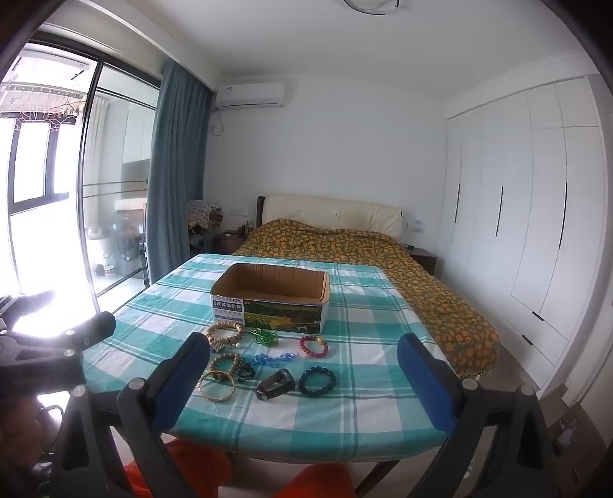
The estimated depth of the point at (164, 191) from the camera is 1773 mm.
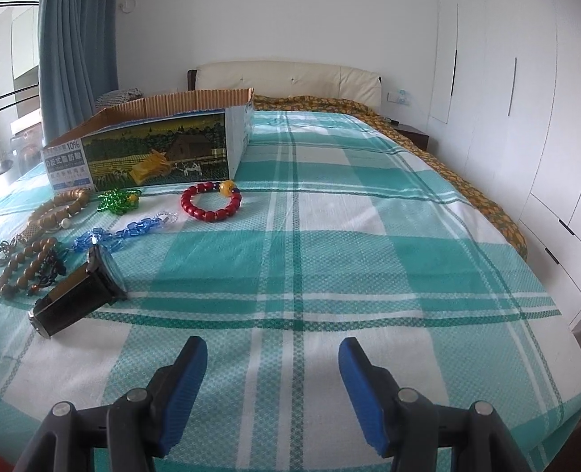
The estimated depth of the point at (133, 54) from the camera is 1930 mm.
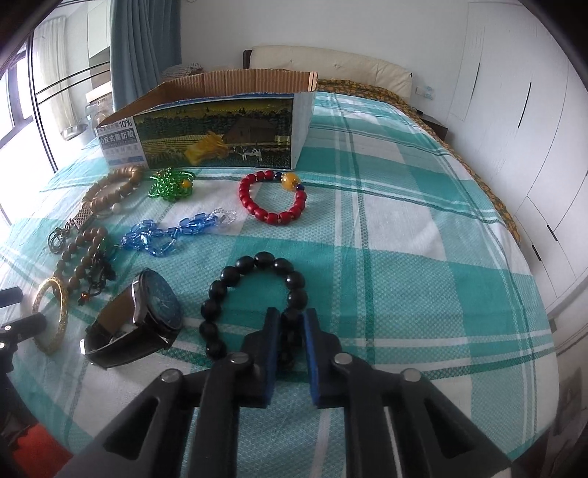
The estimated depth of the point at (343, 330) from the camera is 124 mm.
